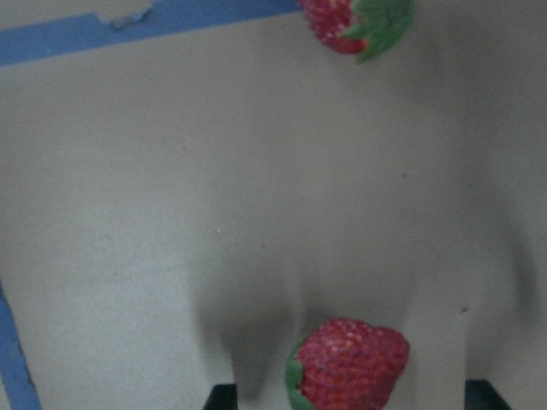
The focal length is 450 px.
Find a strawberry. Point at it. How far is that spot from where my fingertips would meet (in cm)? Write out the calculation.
Where the fingertips would meet: pixel (349, 399), depth ≈ 16.0 cm
Strawberry: pixel (344, 367), depth ≈ 12.8 cm
Ahead = object depth - fingertip depth = 12.8 - 16.0 = -3.2 cm
Right of the fingertips ≈ -0.4 cm
Down from the fingertips ≈ -2.1 cm
Distance = sqrt(ahead^2 + right^2 + down^2) = sqrt((-3.2)^2 + (-0.4)^2 + (-2.1)^2) = 3.8 cm
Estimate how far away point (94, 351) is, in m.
0.151
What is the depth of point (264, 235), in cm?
14.8
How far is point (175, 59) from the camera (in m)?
0.138
